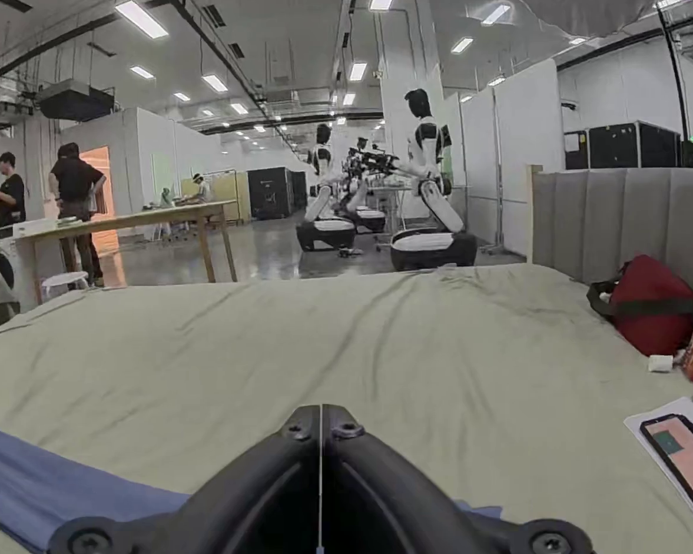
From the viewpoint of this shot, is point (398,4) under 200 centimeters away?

No.

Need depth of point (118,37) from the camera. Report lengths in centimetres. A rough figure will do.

500 centimeters.

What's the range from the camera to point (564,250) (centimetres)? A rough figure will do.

95 centimeters.

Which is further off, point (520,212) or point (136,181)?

Point (136,181).

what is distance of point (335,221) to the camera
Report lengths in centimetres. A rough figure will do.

400 centimeters.

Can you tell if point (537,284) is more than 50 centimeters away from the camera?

Yes.

